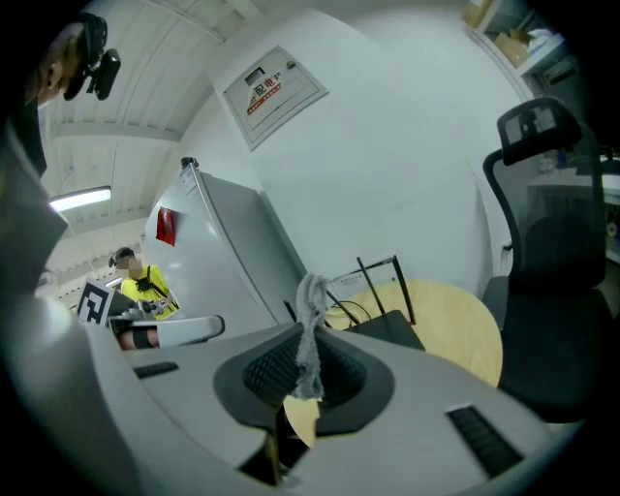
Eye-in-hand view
> From where this photo was taken, how far away is the small grey cloth at <310, 334>?
About 98 mm
> Of the spot at pixel <424, 153> and the router at <387, 328>, which is a longer way from the camera?
The spot at pixel <424, 153>
> How far off is the spot at pixel <261, 163> from whoever took this picture?
About 699 mm
